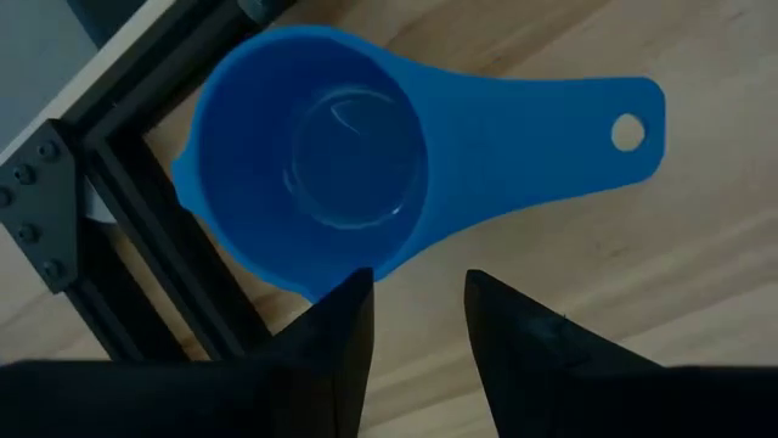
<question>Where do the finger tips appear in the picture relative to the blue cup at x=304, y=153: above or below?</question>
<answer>below</answer>
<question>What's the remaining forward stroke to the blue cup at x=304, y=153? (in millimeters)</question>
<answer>63 mm</answer>
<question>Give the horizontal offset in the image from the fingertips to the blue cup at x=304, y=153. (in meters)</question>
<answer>left by 0.046 m</answer>
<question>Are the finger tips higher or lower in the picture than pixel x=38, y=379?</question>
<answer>higher</answer>
